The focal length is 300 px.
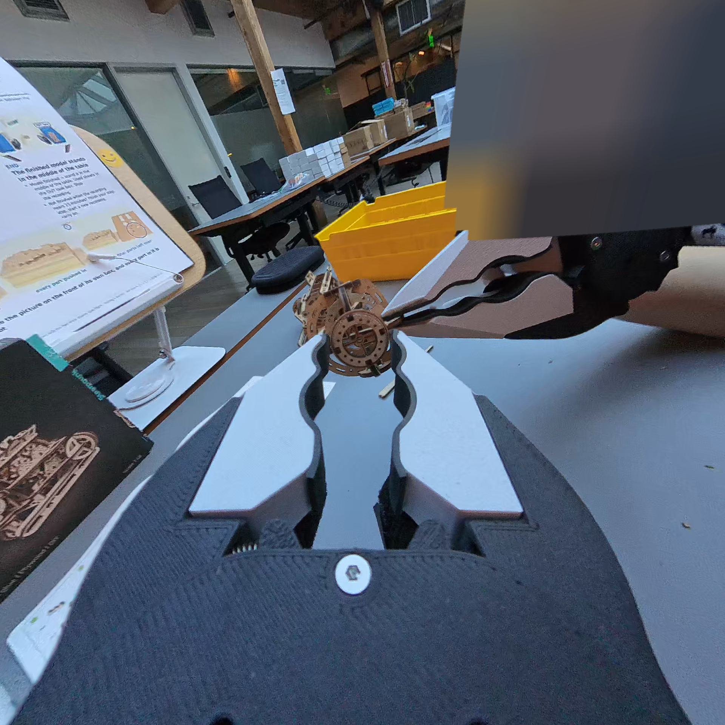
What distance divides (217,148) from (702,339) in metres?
5.961

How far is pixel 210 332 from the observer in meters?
0.615

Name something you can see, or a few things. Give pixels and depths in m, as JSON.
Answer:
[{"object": "wooden model", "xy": [347, 321], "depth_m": 0.146}, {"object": "grey counter", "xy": [569, 412], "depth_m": 0.251}]

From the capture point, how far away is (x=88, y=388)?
310 millimetres

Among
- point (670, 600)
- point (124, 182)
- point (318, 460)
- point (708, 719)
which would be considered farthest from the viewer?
point (124, 182)

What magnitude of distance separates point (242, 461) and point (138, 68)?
18.990 ft

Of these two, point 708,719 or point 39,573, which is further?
point 39,573

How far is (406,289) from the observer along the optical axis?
0.530 ft

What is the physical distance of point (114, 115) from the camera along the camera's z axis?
3543mm

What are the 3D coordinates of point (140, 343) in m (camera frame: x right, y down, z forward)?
(-2.250, -0.197, 3.080)

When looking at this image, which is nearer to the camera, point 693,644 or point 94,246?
point 693,644

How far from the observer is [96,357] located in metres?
1.106

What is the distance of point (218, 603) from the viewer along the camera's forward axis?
4.7cm

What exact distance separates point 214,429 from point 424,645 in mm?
67

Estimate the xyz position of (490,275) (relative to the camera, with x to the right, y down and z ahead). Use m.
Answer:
(0.086, -0.059, 0.205)

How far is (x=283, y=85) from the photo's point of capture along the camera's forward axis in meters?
3.926

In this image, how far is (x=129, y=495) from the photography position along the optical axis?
0.302m

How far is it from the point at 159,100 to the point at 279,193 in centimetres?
300.5
